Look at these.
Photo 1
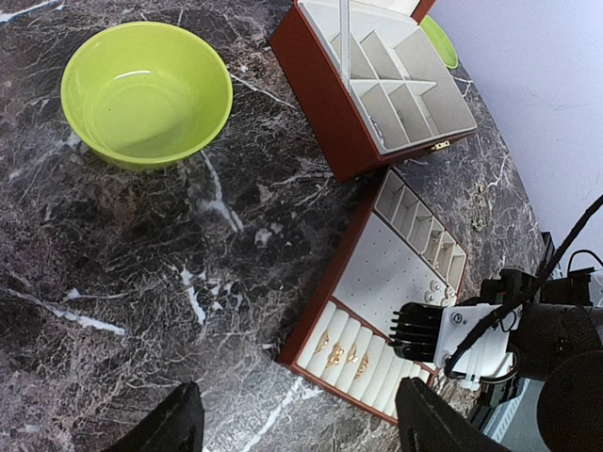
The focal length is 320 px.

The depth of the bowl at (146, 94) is 211mm.
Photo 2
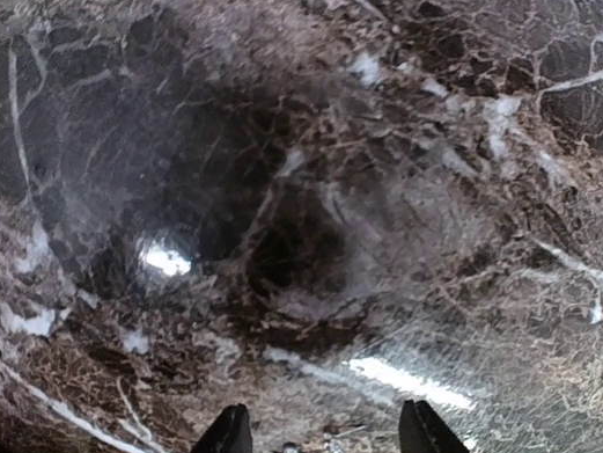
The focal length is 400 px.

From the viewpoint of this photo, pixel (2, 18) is 89mm away.
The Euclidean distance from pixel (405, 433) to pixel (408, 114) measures 85mm.
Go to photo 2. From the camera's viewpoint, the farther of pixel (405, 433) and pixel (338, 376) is pixel (338, 376).
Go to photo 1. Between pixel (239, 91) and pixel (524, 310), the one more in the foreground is pixel (524, 310).
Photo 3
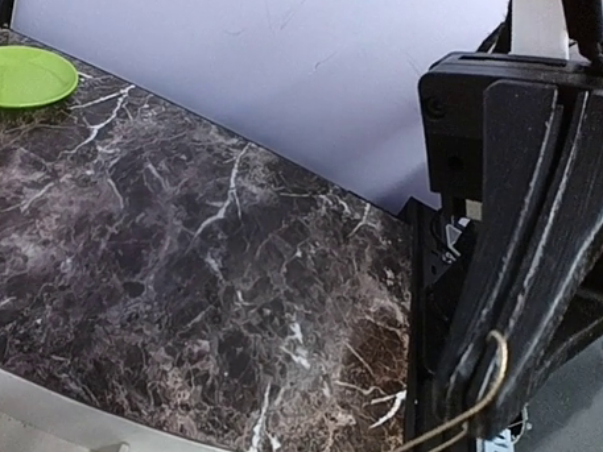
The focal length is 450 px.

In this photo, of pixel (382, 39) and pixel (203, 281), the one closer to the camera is pixel (203, 281).
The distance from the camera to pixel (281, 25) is 548mm.
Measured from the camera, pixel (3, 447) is 192mm away.
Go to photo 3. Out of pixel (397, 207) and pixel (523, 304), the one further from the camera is pixel (397, 207).
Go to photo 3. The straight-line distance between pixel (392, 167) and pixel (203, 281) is 357mm.
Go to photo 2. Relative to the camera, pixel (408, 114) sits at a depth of 103mm.
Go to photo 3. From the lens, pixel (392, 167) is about 624mm away.
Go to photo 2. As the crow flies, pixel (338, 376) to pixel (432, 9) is 113mm.
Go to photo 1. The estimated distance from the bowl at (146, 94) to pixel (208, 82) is 50mm.
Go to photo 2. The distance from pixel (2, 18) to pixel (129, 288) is 97mm.
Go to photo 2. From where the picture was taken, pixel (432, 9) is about 97mm away.
